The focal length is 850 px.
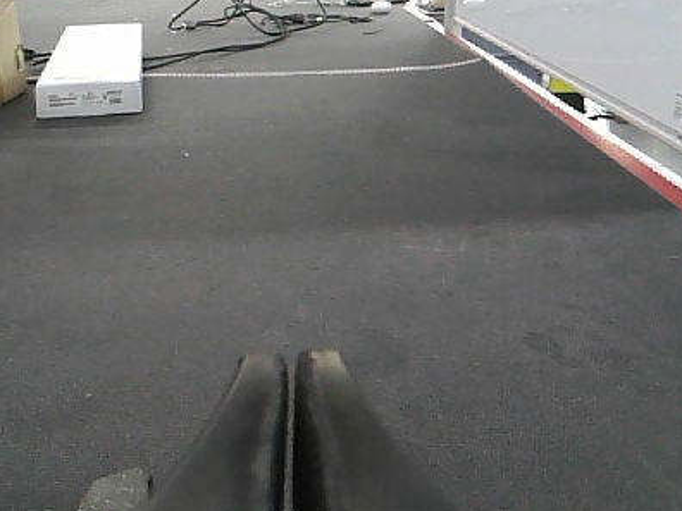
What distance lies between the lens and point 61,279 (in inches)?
25.10

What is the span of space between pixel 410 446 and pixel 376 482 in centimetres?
37.3

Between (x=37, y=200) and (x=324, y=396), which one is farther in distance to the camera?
(x=37, y=200)

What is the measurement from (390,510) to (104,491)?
0.344 m

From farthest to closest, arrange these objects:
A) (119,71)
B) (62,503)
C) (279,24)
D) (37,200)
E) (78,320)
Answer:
(279,24), (119,71), (37,200), (78,320), (62,503)

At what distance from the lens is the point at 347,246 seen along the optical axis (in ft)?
2.293

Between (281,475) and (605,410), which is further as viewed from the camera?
(605,410)

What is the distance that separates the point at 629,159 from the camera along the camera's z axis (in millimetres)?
917

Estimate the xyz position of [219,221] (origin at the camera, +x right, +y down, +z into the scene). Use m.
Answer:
(-0.108, -0.030, 0.754)

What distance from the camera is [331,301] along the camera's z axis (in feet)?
1.973

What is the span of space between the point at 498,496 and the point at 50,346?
294 millimetres

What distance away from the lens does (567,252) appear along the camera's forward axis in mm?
686

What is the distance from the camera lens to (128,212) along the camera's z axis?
0.773m

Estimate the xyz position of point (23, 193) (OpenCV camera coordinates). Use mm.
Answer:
(-313, -61, 827)

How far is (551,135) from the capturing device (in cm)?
101.6

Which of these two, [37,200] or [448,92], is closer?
[37,200]

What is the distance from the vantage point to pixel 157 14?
2251 millimetres

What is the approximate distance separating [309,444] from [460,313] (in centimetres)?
49.2

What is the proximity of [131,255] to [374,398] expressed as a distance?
10.97 inches

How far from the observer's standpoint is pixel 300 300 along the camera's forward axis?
1.982 ft

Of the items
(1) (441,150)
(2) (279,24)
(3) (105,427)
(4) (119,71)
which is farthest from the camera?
(2) (279,24)

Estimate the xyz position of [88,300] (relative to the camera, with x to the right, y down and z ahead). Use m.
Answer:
(-0.180, 0.032, 0.604)

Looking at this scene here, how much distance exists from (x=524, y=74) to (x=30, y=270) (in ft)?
2.939
